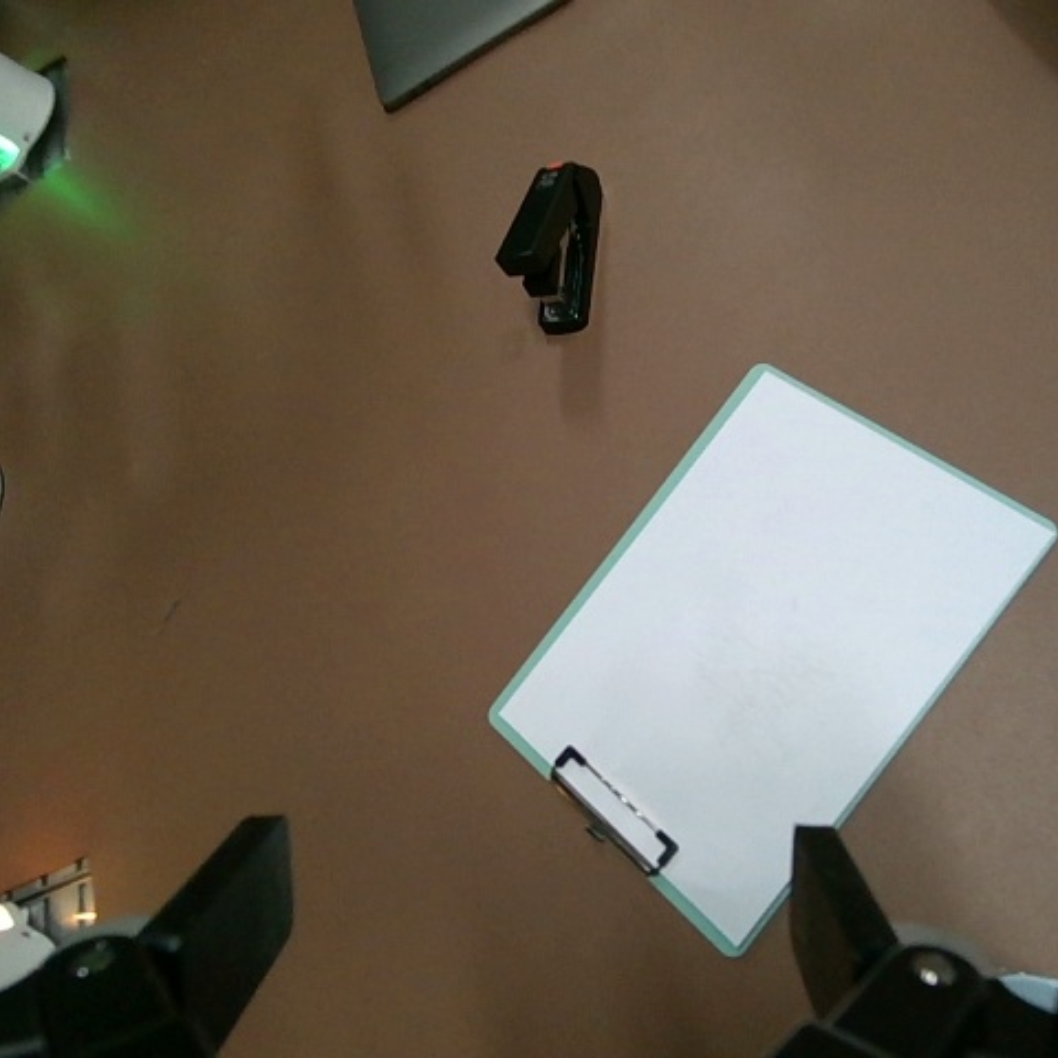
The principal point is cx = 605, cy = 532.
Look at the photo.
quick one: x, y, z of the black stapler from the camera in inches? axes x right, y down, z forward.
-1.5, -8.4, 24.1
